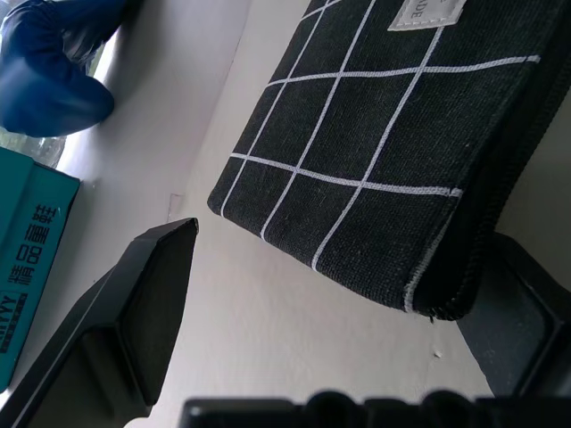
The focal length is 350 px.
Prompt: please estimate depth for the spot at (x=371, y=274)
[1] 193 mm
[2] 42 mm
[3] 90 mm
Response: 3

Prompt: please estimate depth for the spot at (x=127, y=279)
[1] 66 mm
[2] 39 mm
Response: 1

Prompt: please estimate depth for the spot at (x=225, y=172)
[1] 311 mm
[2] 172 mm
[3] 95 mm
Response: 2

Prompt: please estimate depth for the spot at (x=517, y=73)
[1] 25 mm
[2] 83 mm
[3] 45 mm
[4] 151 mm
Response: 2

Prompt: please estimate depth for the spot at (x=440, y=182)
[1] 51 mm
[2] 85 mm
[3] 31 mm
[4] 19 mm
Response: 2

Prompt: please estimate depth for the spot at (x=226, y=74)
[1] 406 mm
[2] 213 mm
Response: 2

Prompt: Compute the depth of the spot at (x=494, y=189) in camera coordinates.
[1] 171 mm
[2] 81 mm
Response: 2

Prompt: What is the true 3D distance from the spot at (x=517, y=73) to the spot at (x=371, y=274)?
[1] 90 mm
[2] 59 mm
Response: 2

